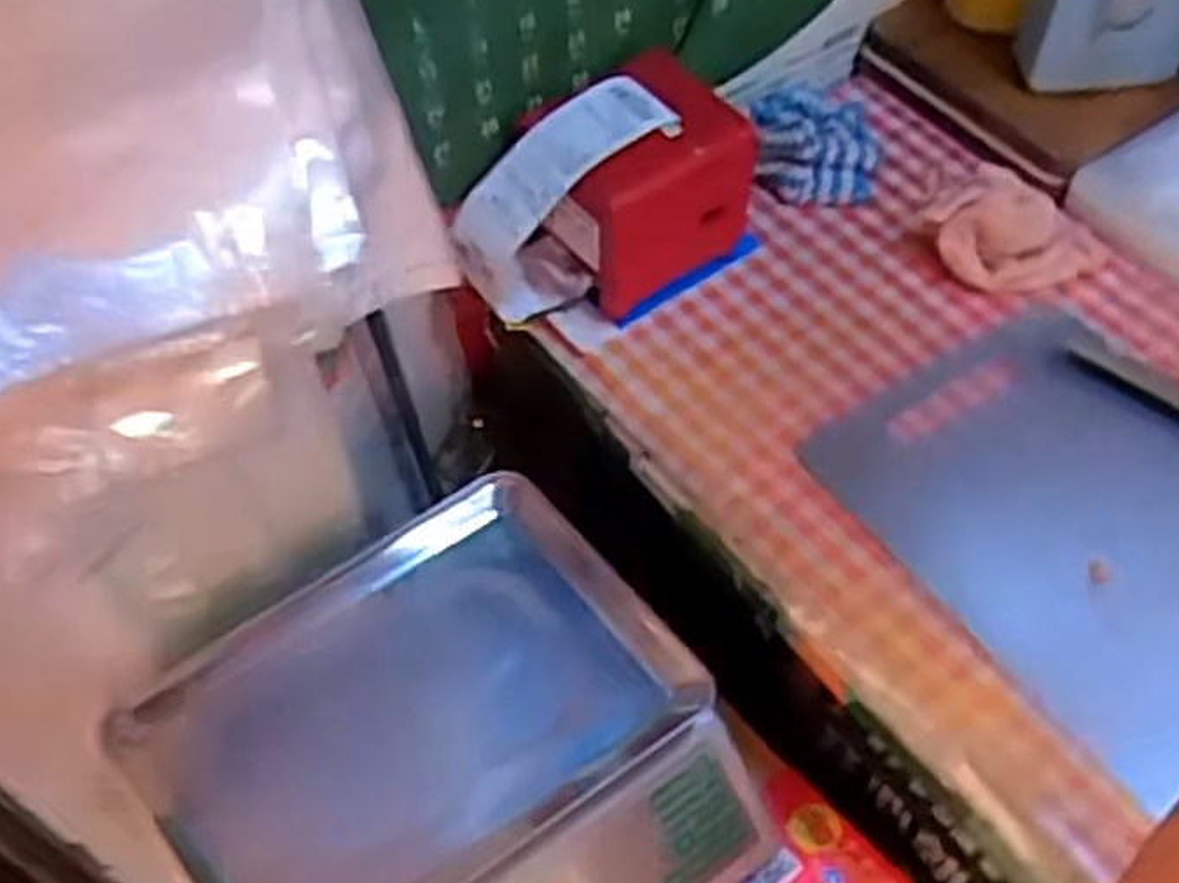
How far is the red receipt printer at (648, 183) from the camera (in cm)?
85.9
